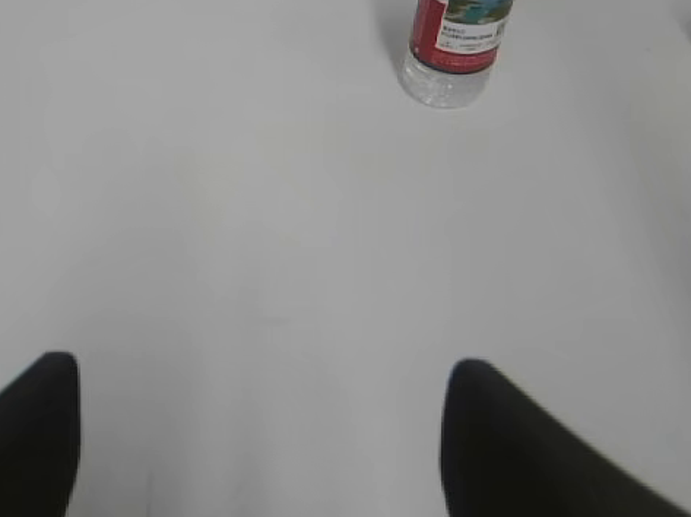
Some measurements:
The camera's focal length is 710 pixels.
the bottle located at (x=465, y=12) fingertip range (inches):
17
